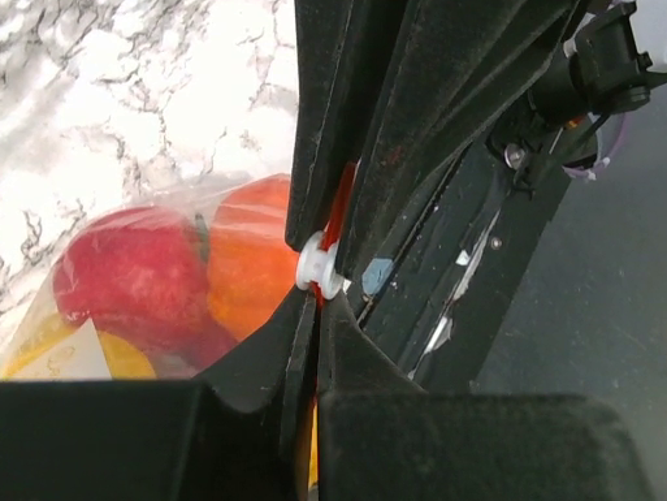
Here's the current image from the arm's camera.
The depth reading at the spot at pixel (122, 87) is thirty-seven centimetres.
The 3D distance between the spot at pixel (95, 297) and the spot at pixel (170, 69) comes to twenty-three centimetres.
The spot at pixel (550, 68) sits fifty-two centimetres from the camera.
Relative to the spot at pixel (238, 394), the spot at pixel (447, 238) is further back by forty-one centimetres.
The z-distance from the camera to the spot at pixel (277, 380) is eight centimetres.
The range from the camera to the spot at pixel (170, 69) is thirty-nine centimetres.
